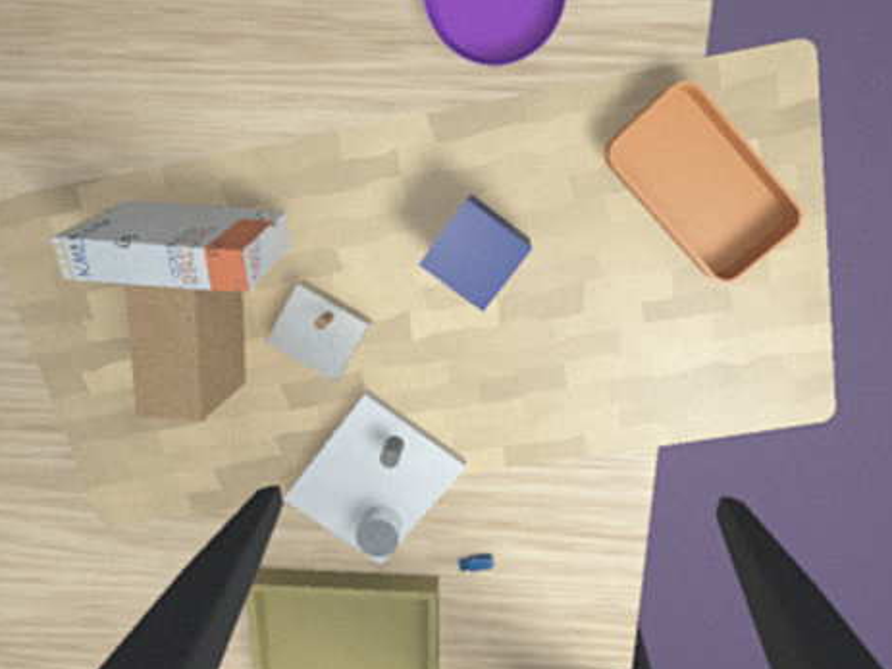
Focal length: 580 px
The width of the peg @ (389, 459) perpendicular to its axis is 17 mm.
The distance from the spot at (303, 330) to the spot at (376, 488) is 155 mm.
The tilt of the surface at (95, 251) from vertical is 77 deg.
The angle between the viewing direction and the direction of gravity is 19 deg.
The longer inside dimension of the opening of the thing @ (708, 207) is 136 mm.
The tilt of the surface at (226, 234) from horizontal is 77 deg.
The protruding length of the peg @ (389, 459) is 25 mm.
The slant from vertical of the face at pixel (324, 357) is 90 deg.
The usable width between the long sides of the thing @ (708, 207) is 75 mm.
